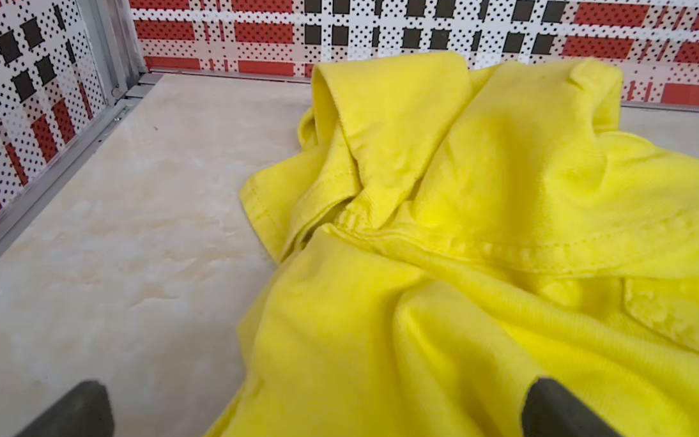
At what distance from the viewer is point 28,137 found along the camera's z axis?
1.257ft

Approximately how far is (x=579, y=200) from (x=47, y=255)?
1.005 feet

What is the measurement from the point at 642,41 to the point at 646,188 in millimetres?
358

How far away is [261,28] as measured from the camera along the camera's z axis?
1.530ft

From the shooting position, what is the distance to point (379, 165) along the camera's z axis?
0.230 meters

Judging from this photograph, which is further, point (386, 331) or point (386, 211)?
point (386, 211)

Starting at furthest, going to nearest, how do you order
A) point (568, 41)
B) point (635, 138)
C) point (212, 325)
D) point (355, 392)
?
point (568, 41) > point (212, 325) > point (635, 138) > point (355, 392)

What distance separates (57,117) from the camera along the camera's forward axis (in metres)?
0.417

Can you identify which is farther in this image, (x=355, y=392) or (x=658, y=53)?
(x=658, y=53)

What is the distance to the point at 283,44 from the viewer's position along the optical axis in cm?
48.0

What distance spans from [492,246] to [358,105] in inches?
4.25

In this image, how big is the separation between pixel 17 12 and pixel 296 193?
12.08 inches

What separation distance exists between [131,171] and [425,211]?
0.808 feet

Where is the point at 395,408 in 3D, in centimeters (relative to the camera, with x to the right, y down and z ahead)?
(1.5, 6.0, 15.9)

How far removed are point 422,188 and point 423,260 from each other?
0.037 metres

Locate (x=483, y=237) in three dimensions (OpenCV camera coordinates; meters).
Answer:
(0.060, 0.007, 0.203)

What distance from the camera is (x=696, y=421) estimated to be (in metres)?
0.156

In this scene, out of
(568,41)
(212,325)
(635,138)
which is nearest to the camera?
(635,138)

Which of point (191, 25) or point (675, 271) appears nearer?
point (675, 271)

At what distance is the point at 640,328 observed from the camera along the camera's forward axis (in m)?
0.174

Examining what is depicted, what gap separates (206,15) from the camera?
0.458 meters

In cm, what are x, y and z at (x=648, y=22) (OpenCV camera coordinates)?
(30.6, -19.0, 44.8)

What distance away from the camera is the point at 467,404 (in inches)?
6.23
